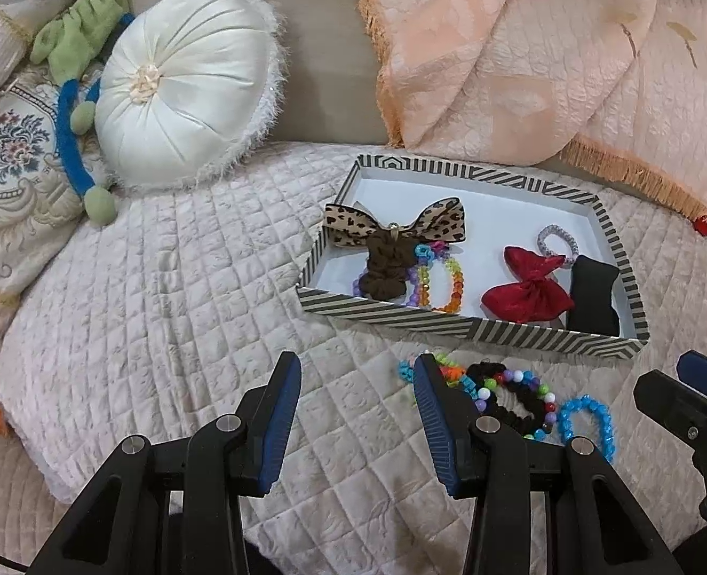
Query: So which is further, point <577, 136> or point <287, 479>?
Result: Point <577, 136>.
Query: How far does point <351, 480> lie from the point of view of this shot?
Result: Around 0.200 m.
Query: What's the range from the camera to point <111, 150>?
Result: Around 0.426 m.
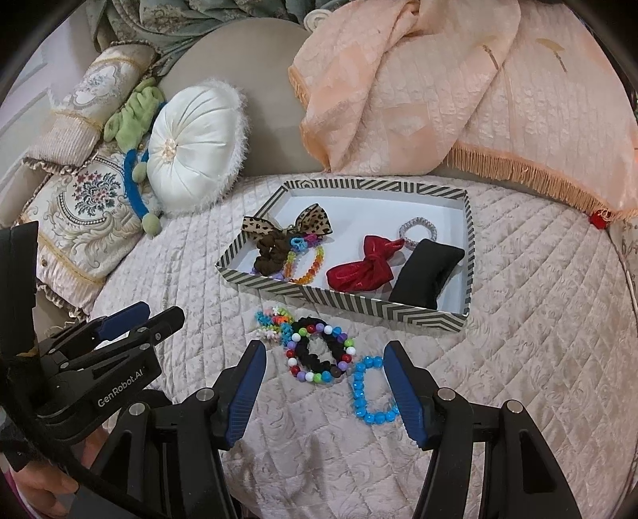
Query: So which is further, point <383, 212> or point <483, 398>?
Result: Point <383, 212>.
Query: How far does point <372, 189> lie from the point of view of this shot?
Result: Around 0.389 m.
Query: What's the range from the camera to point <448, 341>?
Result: Around 0.223 m.
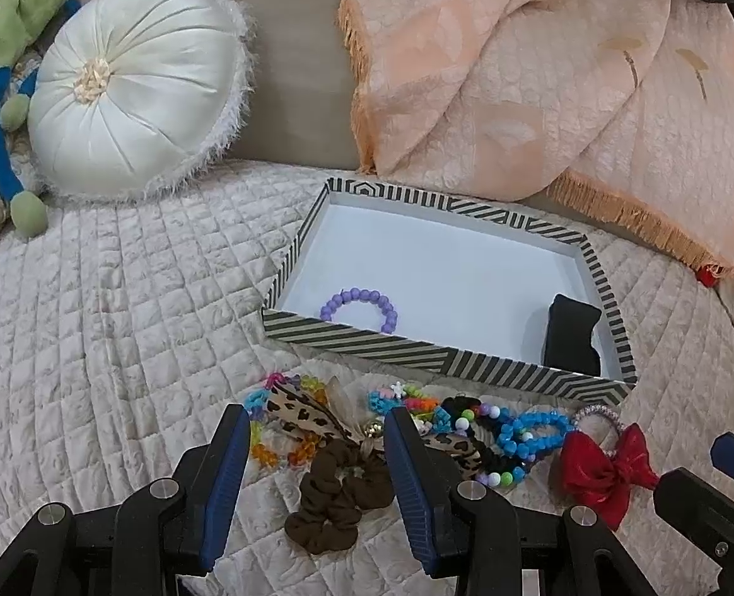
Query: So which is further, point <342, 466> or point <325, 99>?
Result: Point <325, 99>.
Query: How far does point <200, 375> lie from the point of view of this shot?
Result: Around 0.281 m.
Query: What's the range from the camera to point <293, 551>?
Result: Around 0.196 m.
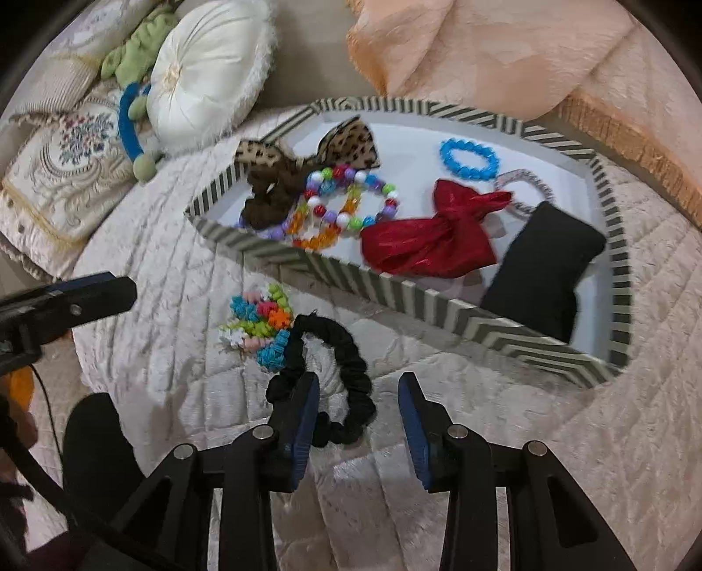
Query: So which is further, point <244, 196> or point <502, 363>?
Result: Point <244, 196>.
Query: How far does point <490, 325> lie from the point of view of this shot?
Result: Around 0.106 m.
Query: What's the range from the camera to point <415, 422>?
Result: Around 0.087 m.
